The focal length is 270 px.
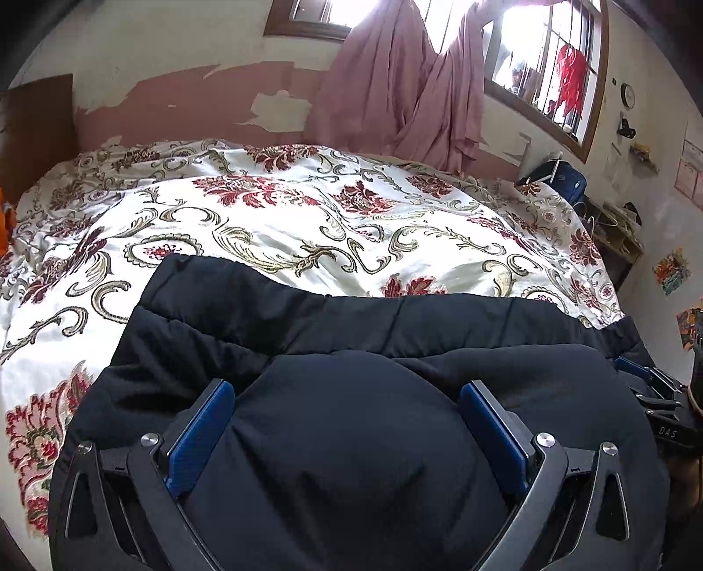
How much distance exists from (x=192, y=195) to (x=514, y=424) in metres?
0.40

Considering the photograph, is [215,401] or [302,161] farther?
[302,161]

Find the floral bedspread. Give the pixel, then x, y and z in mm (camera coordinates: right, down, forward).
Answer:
[286,229], at (-71, -90, 306)

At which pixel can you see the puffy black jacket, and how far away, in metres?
(352, 461), 0.083 metres

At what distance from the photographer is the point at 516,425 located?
72 millimetres

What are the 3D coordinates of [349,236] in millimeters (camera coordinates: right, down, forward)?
(4, -96, 367)

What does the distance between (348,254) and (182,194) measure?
0.24m

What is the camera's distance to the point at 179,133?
2.441ft

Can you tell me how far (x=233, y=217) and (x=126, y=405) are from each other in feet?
0.79

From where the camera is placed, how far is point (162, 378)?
0.11 m

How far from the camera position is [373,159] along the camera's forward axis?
0.82 m

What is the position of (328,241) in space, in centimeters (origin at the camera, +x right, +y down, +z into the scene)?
(-2.3, -7.9, 33.0)

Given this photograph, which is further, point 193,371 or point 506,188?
point 506,188

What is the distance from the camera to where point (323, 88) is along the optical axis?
0.73 m

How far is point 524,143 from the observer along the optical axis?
93.9 cm

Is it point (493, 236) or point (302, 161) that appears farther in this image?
point (302, 161)

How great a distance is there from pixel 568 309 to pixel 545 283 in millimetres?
50

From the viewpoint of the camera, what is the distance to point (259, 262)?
9.99 inches

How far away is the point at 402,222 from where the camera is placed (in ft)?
1.36
